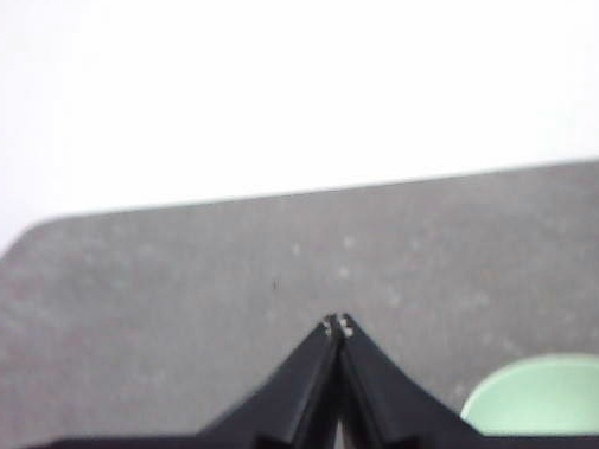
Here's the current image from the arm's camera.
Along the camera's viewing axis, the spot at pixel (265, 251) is 671 mm out.
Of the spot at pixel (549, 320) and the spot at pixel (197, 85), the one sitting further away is the spot at pixel (197, 85).
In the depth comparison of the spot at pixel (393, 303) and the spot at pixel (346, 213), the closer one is the spot at pixel (393, 303).
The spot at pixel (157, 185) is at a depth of 839 mm.
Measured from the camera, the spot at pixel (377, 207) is 767 mm away.
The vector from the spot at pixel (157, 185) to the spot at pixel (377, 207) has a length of 338 mm.
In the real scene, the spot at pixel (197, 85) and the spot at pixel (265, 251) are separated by 275 mm, point to point.
